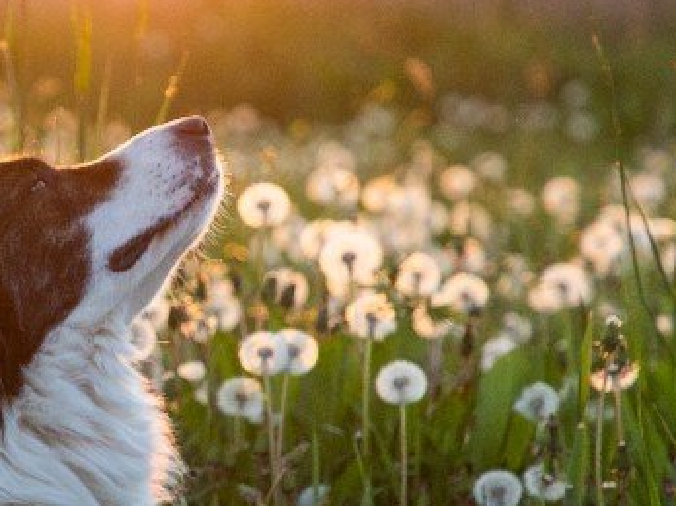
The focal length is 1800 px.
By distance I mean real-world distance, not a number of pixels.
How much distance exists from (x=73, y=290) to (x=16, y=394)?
249 mm

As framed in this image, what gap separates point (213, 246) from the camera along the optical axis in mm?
6594

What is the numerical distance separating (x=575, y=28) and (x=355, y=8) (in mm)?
2601

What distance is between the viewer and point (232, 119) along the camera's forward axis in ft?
46.7

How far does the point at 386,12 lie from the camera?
21.4m

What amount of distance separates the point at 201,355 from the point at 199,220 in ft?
4.18

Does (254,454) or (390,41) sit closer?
(254,454)

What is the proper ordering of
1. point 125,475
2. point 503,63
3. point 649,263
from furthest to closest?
1. point 503,63
2. point 649,263
3. point 125,475

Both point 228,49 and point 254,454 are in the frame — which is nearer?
point 254,454

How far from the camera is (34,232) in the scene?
3.73m

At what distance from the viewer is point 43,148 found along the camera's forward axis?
5341 mm

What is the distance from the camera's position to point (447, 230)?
765 centimetres

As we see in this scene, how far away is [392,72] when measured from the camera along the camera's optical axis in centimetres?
1897

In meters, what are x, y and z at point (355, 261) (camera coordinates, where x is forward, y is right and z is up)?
(4.96, 0.05, -0.02)

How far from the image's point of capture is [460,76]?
19576 millimetres

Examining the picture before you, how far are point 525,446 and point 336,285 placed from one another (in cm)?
78

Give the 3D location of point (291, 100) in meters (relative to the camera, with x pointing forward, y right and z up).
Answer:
(18.63, -0.49, 1.57)

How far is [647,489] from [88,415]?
1.33 meters

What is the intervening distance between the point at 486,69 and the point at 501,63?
0.56ft

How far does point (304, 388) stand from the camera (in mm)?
5027

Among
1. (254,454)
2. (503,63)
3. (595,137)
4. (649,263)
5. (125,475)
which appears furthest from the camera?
(503,63)

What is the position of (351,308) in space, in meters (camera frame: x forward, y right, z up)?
(4.37, 0.03, -0.13)

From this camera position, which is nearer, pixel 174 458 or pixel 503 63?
pixel 174 458
